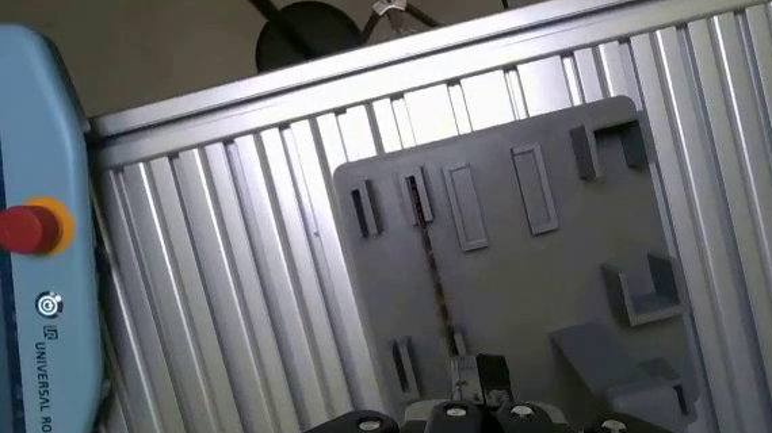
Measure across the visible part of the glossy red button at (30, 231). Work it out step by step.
Actual span ~ 2.8 cm
Endpoints: (30, 206), (30, 253)
Span in the image = 253 - 206 = 47 px
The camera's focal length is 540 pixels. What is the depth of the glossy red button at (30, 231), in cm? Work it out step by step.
Depth = focal length * actual span / span in the image = 540 * 2.8 / 47 = 32.2 cm
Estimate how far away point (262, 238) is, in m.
0.370
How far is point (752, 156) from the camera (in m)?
0.360
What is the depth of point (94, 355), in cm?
33.7
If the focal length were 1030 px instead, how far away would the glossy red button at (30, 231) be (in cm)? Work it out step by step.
Depth = focal length * actual span / span in the image = 1030 * 2.8 / 47 = 61.4 cm
